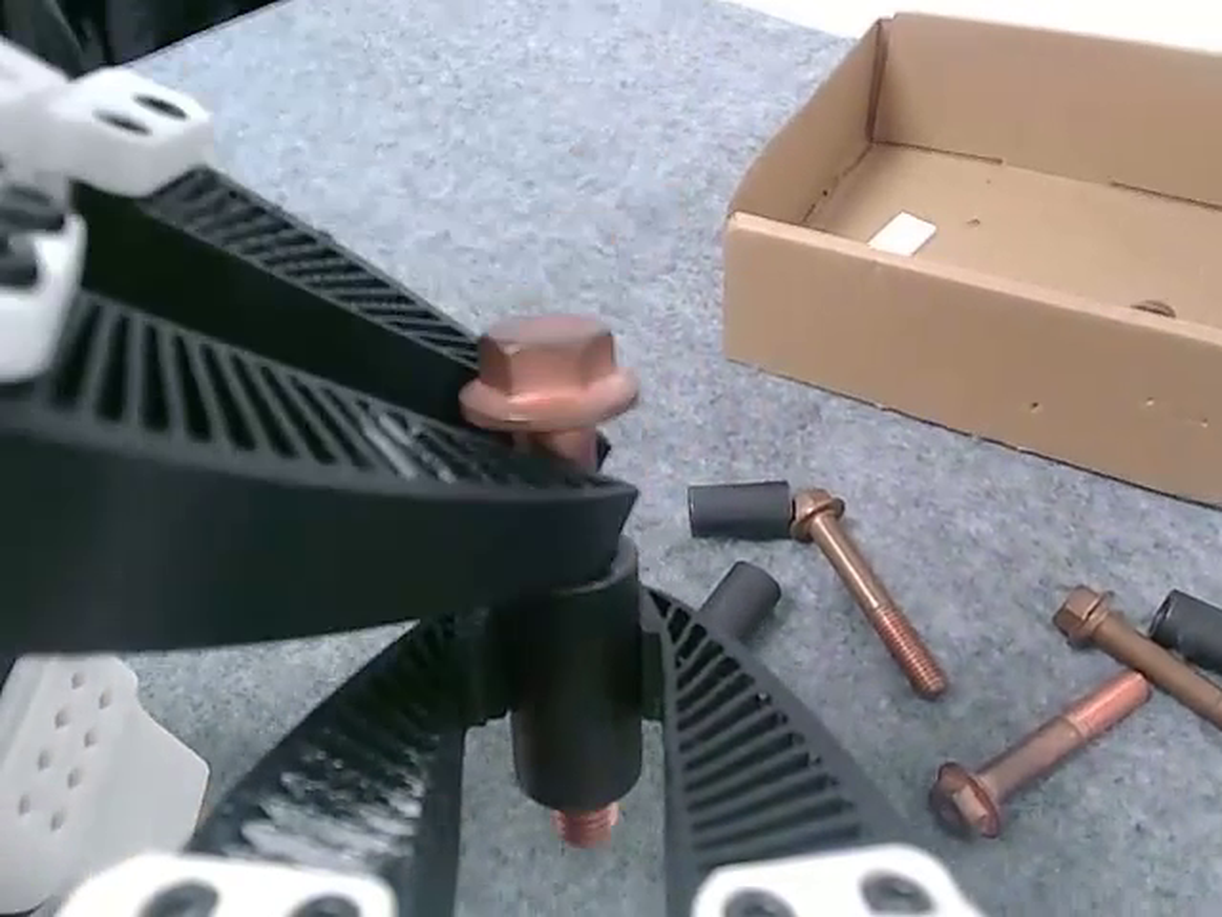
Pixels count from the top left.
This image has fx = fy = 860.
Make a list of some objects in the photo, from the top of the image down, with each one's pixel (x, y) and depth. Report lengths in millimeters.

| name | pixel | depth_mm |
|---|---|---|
| small white block | [904, 234] | 393 |
| cardboard box | [1012, 235] | 389 |

